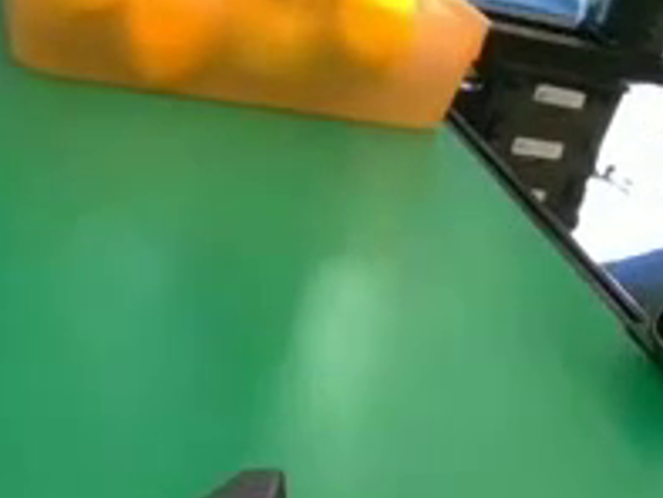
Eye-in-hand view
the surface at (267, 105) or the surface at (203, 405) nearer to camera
surface at (203, 405)
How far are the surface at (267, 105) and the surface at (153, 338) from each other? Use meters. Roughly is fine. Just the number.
0.24
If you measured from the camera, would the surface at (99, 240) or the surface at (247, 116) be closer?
surface at (99, 240)
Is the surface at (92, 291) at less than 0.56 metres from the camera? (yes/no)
yes
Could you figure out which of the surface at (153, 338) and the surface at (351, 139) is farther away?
surface at (351, 139)
